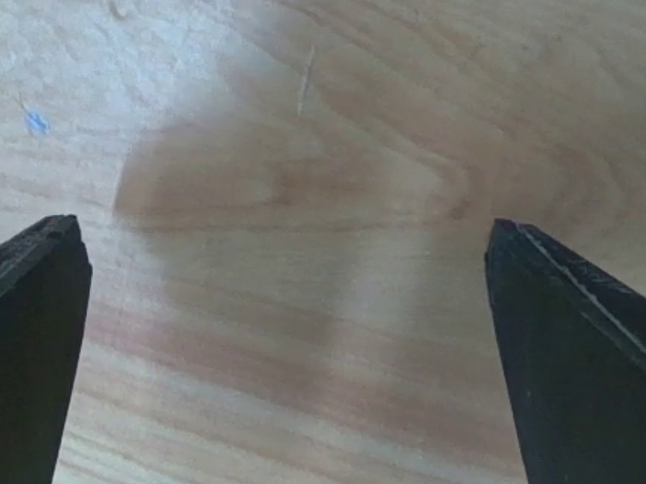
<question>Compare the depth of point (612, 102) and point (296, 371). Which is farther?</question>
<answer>Point (296, 371)</answer>
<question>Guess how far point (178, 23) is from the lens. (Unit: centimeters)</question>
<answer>14.9 cm</answer>
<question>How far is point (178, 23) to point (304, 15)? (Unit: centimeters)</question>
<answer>2.0 cm</answer>
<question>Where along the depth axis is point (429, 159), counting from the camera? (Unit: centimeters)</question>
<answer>15.1 cm</answer>
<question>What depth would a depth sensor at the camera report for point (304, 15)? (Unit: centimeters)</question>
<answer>14.6 cm</answer>
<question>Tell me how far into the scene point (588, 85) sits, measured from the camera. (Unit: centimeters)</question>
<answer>14.3 cm</answer>
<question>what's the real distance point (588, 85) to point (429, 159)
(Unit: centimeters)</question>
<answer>2.6 cm</answer>
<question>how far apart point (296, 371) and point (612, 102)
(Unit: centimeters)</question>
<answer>6.8 cm</answer>
